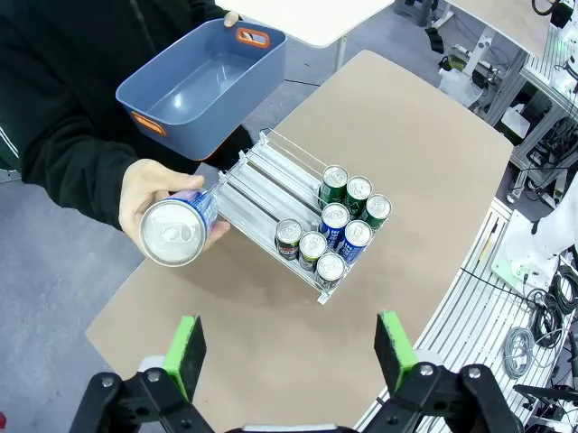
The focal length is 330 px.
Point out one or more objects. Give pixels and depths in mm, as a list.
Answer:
- held can [172, 231]: 302 mm
- dispenser [258, 193]: 770 mm

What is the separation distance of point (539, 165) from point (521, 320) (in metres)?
1.435

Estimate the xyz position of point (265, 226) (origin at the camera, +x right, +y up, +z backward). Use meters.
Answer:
(-0.058, -0.019, -0.738)

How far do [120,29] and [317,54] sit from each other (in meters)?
2.050

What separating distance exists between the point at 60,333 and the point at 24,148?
1.505 meters

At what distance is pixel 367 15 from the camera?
1.079m

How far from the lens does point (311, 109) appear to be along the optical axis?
0.873m

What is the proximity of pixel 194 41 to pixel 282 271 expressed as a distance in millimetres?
519

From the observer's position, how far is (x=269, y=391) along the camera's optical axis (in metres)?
0.608

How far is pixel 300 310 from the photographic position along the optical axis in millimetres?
674

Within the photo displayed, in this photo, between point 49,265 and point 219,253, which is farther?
point 49,265

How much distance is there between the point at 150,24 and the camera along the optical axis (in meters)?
0.510

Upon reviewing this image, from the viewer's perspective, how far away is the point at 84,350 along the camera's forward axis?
4.568ft

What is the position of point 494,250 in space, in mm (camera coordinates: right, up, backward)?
(628, -98, -863)

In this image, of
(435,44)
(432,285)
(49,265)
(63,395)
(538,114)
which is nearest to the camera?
(432,285)

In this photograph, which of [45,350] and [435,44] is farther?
[435,44]

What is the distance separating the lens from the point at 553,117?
1.316 m

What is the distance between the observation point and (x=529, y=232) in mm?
745
